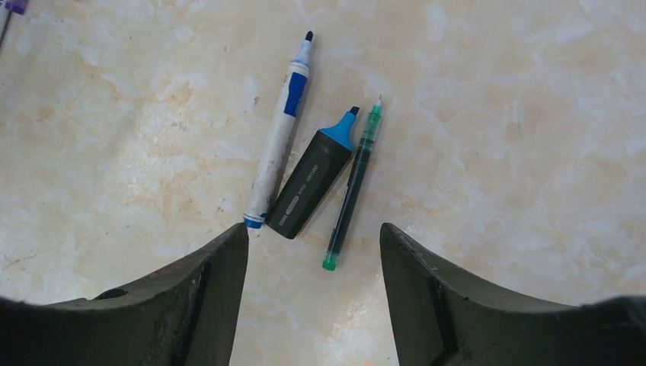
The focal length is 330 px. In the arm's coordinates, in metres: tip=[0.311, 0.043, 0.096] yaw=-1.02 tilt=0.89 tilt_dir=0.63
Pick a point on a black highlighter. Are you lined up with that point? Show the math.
Black highlighter: at (314, 183)
Going straight down, the gripper lands at: (327, 216)
Gap right in the image: about -0.008 m
Gap up in the image: about 0.024 m
Image right, in the arm's axes = (cos(yaw), sin(yaw)) = (cos(-1.02), sin(-1.02)) = (0.523, -0.852)
Image up, in the arm's axes = (-sin(yaw), cos(yaw)) = (0.852, 0.523)
Move = gap right * image right + gap up * image up = -0.008 * (0.523, -0.852) + 0.024 * (0.852, 0.523) = (0.016, 0.019) m
New position = tip + move = (0.311, 0.043) + (0.016, 0.019) = (0.327, 0.062) m
Distance to move = sqrt(0.016^2 + 0.019^2) = 0.025 m
Lined up (within 0.02 m)? 0.025 >= 0.02, so no
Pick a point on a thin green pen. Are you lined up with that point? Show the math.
Thin green pen: at (352, 187)
Going straight down, the gripper lands at: (327, 216)
Gap right in the image: about 0.018 m
Gap up in the image: about 0.021 m
Image right, in the arm's axes = (cos(yaw), sin(yaw)) = (cos(-1.02), sin(-1.02)) = (0.523, -0.852)
Image up, in the arm's axes = (-sin(yaw), cos(yaw)) = (0.852, 0.523)
Move = gap right * image right + gap up * image up = 0.018 * (0.523, -0.852) + 0.021 * (0.852, 0.523) = (0.027, -0.004) m
New position = tip + move = (0.311, 0.043) + (0.027, -0.004) = (0.338, 0.039) m
Distance to move = sqrt(0.027^2 + (-0.004)^2) = 0.027 m
Lined up (within 0.02 m)? 0.027 >= 0.02, so no
